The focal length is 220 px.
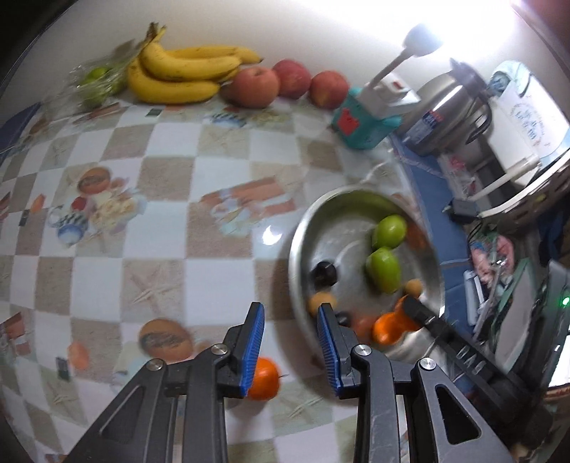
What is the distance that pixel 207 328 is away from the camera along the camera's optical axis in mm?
178

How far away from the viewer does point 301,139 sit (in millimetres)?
289

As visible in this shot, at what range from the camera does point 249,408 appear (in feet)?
0.535

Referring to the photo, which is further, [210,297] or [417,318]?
[210,297]

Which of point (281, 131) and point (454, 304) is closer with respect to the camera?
point (281, 131)

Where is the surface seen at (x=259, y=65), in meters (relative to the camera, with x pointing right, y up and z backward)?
(-0.052, 0.332, -0.286)

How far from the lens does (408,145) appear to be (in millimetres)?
411

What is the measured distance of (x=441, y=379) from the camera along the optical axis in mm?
54

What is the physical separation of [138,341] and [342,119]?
0.400m

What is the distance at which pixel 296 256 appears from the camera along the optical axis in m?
0.193

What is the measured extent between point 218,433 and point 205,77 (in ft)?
1.193

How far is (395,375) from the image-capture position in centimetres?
6.6

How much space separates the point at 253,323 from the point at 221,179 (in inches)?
7.17

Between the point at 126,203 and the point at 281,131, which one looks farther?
the point at 281,131

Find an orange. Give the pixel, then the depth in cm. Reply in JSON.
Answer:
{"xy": [263, 379], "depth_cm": 13.3}

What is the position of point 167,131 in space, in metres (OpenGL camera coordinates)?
(-0.156, 0.155, -0.221)

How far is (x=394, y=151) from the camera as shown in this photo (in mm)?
377

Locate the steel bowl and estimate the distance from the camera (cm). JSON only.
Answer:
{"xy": [303, 232], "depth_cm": 20.3}

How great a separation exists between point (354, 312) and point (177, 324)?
0.602 feet
